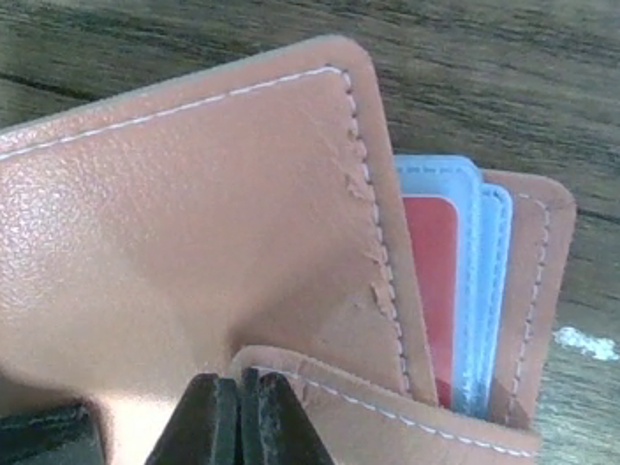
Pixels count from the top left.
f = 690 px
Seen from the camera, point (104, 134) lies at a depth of 8.8 cm.
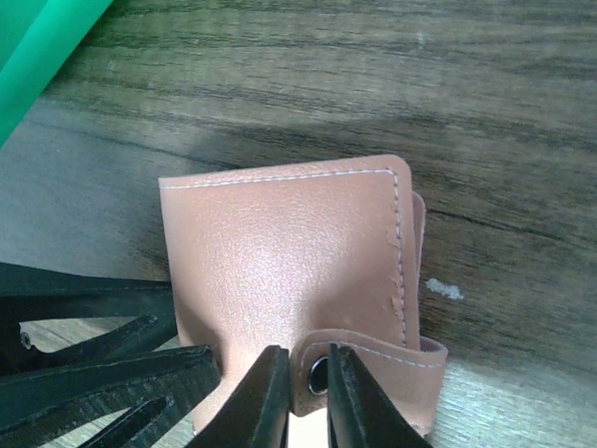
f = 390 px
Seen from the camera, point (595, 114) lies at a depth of 8.2 cm.
